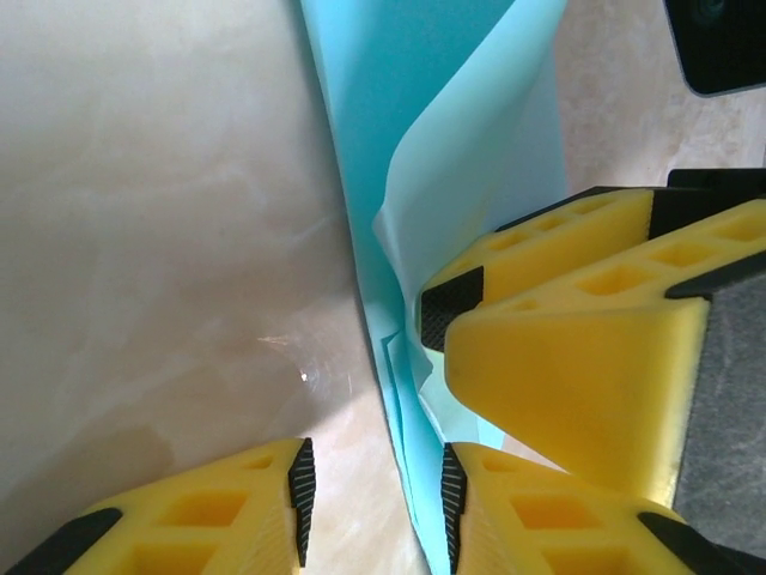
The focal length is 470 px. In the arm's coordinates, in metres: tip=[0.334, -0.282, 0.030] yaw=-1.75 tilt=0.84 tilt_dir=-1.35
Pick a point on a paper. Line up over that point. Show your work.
Paper: pixel (439, 90)
Where the gripper would land: (331, 439)
Error right in the picture ≈ 0.032 m
Error up in the picture ≈ 0.078 m
Picture right, in the arm's axes = (cos(yaw), sin(yaw)) = (cos(-1.75), sin(-1.75)) = (-0.178, -0.984)
Picture up, in the arm's axes = (-sin(yaw), cos(yaw)) = (0.984, -0.178)
Move = error right * picture right + error up * picture up = 0.032 * (-0.178, -0.984) + 0.078 * (0.984, -0.178) = (0.071, -0.045) m
New position = tip + move = (0.334, -0.282) + (0.071, -0.045) = (0.405, -0.327) m
Length of the move = sqrt(0.071^2 + (-0.045)^2) = 0.084 m
Lined up before moving (within 0.02 m)? 0.084 >= 0.02, so no
